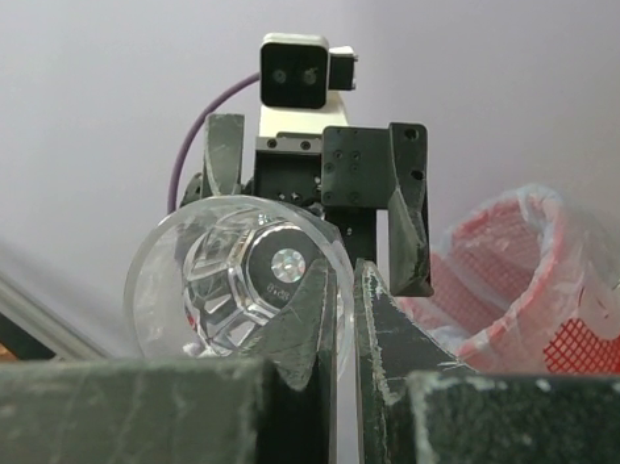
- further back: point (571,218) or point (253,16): point (253,16)
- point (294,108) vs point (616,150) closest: point (294,108)
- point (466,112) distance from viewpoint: 27.3in
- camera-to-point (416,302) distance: 27.7in
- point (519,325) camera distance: 19.2in
